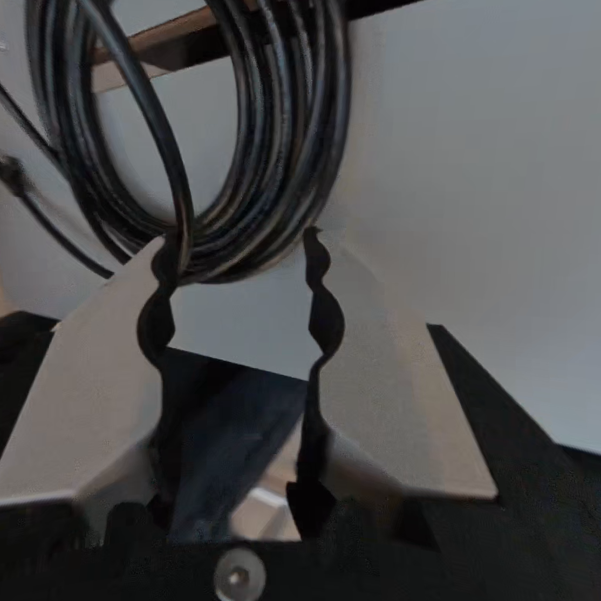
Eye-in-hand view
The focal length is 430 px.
Which is at a greater distance from the camera, the surface at (43, 277) or the surface at (256, 363)?
The surface at (43, 277) is deeper.
Less than 400 millimetres from the camera: is that where the surface at (207, 85) is? Write 1 for yes and 0 for no.
1
For this photo, is the surface at (43, 9) or the surface at (388, 22) closer to the camera?
The surface at (388, 22).
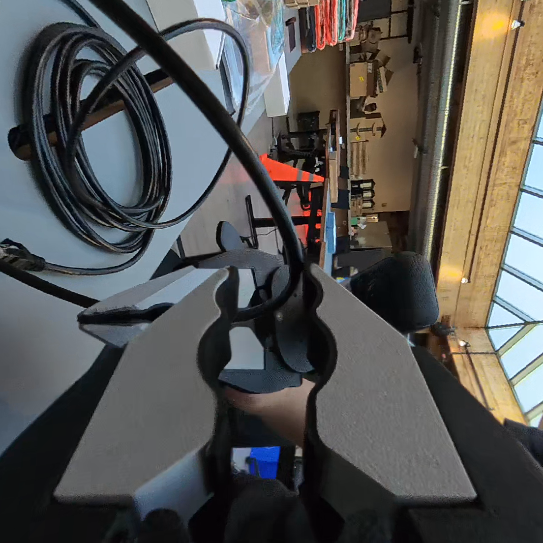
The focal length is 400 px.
Which is at a greater distance from the camera, the surface at (466, 428) or the surface at (7, 90)?
The surface at (7, 90) is deeper.
Less than 72 millimetres from the camera: is that where the surface at (212, 361) is? Write 1 for yes and 0 for no.
0
For this photo, is the surface at (242, 305) or the surface at (201, 215) closer to the camera?
The surface at (242, 305).
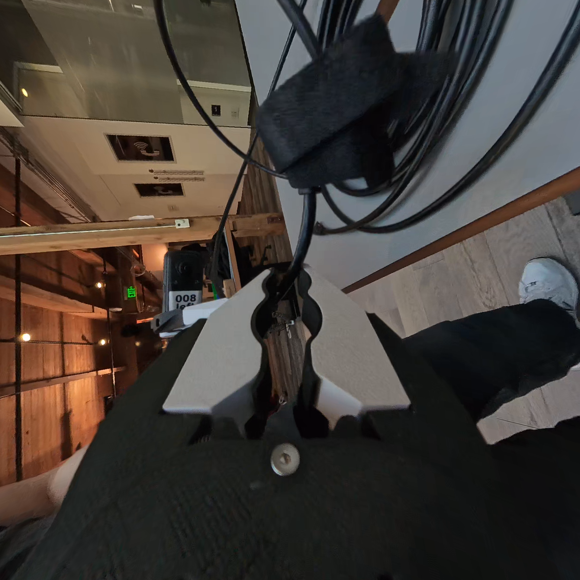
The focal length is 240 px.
Which is at a greater distance from the camera, the surface at (7, 319) or the surface at (452, 76)?
The surface at (7, 319) is deeper.
Less than 5700 millimetres from the camera: is that where the surface at (27, 44) is? Write 1 for yes and 0 for no.
1
For this photo, is the surface at (372, 91) or the surface at (209, 487) closer to the camera?
The surface at (209, 487).
